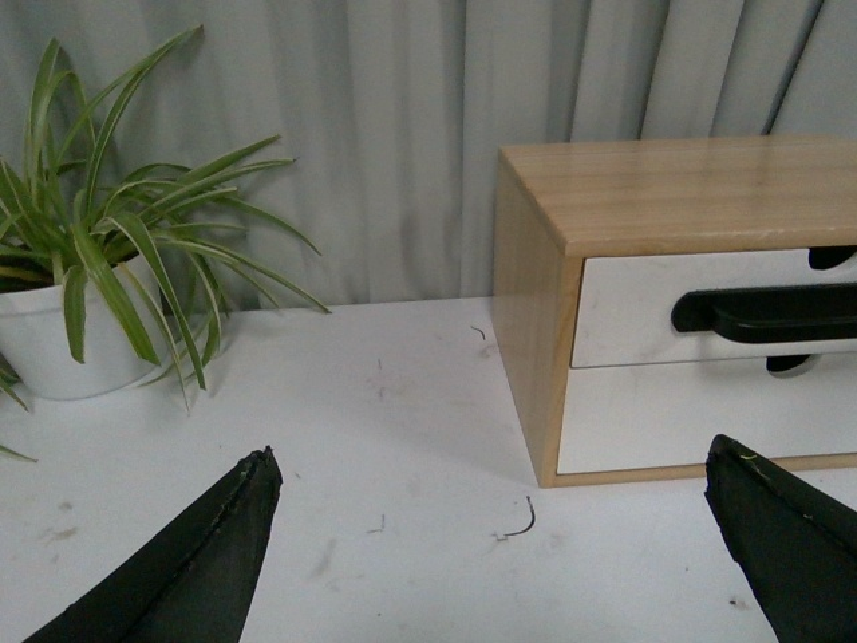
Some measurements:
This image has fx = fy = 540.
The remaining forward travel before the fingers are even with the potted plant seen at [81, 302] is 27.2 cm.
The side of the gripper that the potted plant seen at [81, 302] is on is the left.
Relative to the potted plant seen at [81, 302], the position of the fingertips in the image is lower.
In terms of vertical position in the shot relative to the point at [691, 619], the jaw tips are further up.
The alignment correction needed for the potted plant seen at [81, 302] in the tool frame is 26.5 cm to the left and 10.9 cm down.
